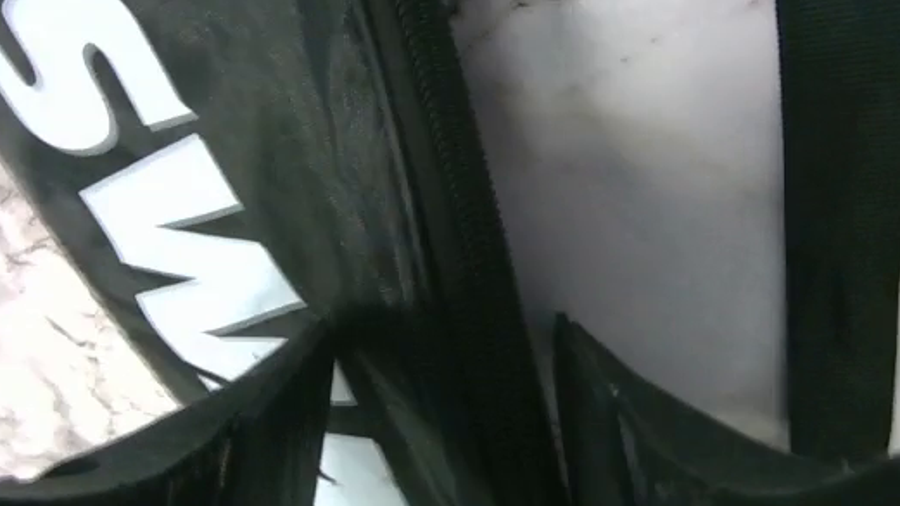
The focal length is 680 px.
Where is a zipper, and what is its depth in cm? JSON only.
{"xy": [458, 227], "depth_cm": 12.1}
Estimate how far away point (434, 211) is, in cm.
12.0
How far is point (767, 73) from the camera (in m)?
0.111
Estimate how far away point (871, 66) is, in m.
0.103
